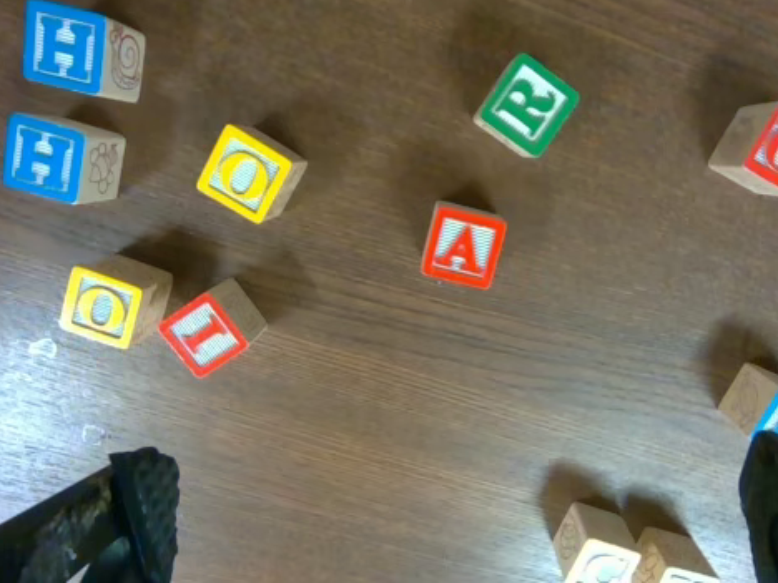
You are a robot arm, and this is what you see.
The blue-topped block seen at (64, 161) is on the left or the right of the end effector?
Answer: left
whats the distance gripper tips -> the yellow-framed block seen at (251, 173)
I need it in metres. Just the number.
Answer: 0.166
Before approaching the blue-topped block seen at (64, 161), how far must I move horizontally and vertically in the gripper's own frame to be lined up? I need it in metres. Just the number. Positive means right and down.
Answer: -0.152, -0.022
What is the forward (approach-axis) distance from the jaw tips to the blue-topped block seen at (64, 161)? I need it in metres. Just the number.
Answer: 0.145
